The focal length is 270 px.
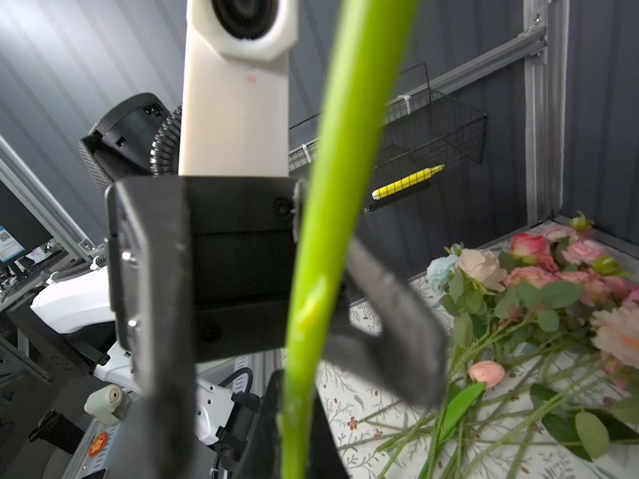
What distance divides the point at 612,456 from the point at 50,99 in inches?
38.07

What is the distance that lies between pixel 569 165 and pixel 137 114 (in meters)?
0.811

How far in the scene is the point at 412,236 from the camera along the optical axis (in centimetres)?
70.9

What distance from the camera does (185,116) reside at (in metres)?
0.100

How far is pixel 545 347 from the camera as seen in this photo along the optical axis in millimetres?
471

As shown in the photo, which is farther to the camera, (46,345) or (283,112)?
(46,345)

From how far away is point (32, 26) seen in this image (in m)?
0.390

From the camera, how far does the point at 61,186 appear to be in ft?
1.635

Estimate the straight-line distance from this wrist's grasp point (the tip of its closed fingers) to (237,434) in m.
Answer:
0.389

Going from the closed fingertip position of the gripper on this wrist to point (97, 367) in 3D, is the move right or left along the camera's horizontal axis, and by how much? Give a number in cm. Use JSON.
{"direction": "left", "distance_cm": 28.9}

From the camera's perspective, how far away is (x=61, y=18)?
393 millimetres

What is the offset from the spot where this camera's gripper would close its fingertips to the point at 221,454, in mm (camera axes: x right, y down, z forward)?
(-133, 242, 286)

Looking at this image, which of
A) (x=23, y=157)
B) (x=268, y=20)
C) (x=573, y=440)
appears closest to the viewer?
(x=268, y=20)

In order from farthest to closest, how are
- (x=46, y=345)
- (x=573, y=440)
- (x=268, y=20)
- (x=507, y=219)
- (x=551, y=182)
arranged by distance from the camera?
(x=507, y=219)
(x=551, y=182)
(x=573, y=440)
(x=46, y=345)
(x=268, y=20)

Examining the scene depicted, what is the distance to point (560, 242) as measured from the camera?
21.48 inches

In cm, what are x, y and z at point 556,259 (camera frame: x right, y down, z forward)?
(42.5, 3.3, 53.3)

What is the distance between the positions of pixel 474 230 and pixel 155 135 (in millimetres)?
764

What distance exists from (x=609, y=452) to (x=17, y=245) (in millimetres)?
1070

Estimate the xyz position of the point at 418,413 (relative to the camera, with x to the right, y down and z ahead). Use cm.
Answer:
(15.7, 26.5, 46.0)

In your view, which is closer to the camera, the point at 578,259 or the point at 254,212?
the point at 254,212

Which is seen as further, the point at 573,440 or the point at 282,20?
the point at 573,440

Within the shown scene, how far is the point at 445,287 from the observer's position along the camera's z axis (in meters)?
0.589

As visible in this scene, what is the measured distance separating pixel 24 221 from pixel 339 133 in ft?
2.877

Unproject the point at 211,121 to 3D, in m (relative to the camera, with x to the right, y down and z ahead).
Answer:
(-0.044, -0.044, 0.102)

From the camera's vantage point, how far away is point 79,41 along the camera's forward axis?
1.345 feet

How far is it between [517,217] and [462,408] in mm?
522

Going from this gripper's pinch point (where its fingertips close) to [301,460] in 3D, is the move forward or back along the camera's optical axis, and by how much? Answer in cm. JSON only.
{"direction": "back", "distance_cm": 3.3}
